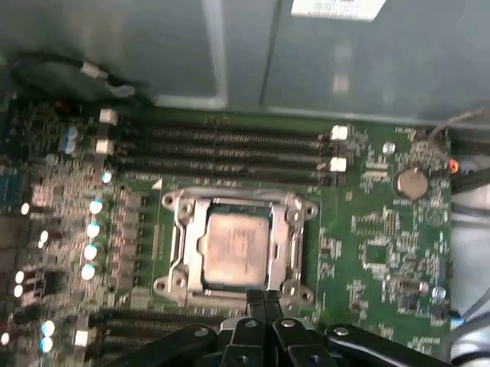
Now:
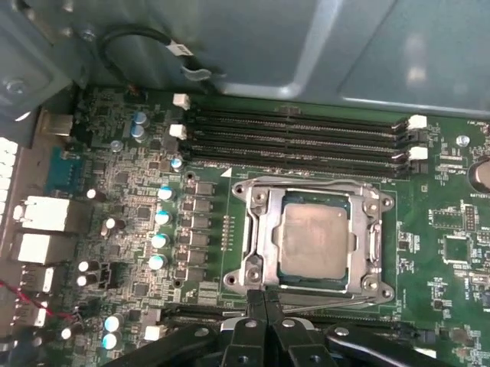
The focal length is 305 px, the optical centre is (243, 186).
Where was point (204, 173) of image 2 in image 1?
[135, 185]
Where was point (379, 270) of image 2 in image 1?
[299, 276]
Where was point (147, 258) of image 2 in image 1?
[82, 266]
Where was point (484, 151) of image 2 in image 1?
[409, 159]
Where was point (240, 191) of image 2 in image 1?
[170, 202]
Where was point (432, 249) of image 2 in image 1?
[353, 254]
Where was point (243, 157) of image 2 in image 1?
[173, 169]
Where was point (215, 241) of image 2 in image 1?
[146, 250]
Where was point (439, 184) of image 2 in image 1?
[363, 192]
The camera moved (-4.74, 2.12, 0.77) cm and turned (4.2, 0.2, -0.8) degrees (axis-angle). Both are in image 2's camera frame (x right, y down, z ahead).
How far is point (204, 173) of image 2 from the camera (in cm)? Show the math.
Same point in image 1: (135, 185)
Lens distortion: small
With the camera's turn undone = (135, 185) rotated by (-4.2, -0.2, 0.8) degrees = (133, 206)
Parallax in x = 133 - 204 = -71 px
Pixels from centre = 133 - 243 = -110 px
Depth = (focal length * move right - pixels from centre * move ahead) / parallax = (305 * (-4.74) - (-110) * 0.77) / (-71) = (-1445.7 - (-84.7)) / (-71) = -1361 / (-71) = 19.2 cm
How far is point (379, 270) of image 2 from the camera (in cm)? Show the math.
Same point in image 1: (299, 276)
Lens distortion: small
With the camera's turn undone = (299, 276) rotated by (-4.2, -0.2, 0.8) degrees = (298, 302)
Parallax in x = 298 - 379 = -81 px
Pixels from centre = 298 - 243 = 55 px
Depth = (focal length * move right - pixels from centre * move ahead) / parallax = (305 * (-4.74) - 55 * 0.77) / (-81) = (-1445.7 - 42.35) / (-81) = -1488.05 / (-81) = 18.4 cm
